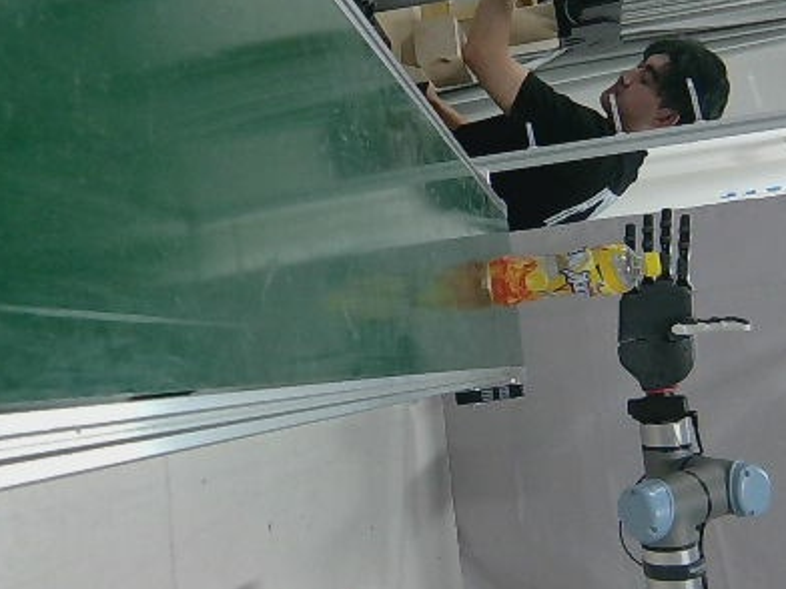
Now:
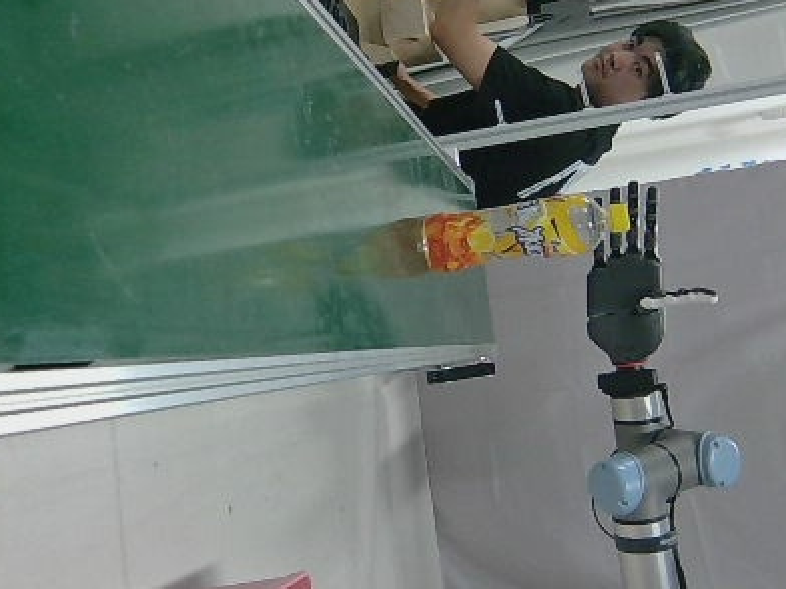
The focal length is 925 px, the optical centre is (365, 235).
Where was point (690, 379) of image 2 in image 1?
[720, 407]
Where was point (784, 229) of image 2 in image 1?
out of view
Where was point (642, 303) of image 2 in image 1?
[674, 330]
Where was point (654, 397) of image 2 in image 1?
[684, 424]
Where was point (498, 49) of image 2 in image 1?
[529, 73]
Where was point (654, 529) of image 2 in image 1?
[684, 557]
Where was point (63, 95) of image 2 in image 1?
[169, 137]
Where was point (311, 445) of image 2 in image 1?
[345, 465]
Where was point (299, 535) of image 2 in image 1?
[333, 554]
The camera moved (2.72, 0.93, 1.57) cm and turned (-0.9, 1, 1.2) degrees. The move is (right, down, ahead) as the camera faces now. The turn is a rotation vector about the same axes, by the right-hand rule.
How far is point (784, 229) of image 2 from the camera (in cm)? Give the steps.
Match in image 1: out of view, so can't triangulate
Depth ~ 169.4 cm
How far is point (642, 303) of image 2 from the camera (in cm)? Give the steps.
Match in image 1: (674, 330)
Lens distortion: small
Corrected for the turn = (674, 330) rotated by (0.9, -1, -1.2) degrees = (657, 309)
Shift in x = 657 - 642 = 15 px
Pixels from centre = 657 - 365 = 292 px
Depth = (focal length * move right - pixels from centre * move ahead) / shift = (925 * 2.72 - 292 * 1.57) / 15 = (2516 - 458.44) / 15 = 2057.56 / 15 = 137.2 cm
